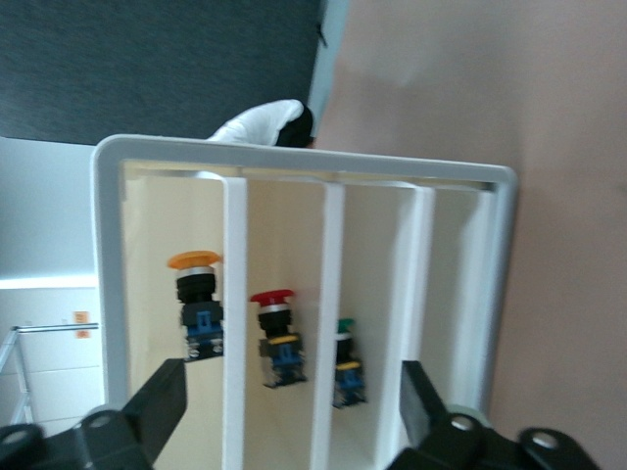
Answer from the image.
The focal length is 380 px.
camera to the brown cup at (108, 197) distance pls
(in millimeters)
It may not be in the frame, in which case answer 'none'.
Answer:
none
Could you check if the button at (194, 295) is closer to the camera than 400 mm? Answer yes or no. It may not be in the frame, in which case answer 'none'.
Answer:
yes
